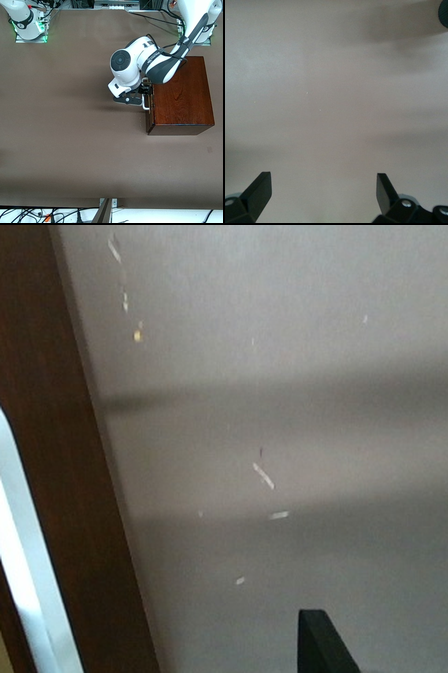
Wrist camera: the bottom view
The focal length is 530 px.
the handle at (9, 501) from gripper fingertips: 0.057 meters
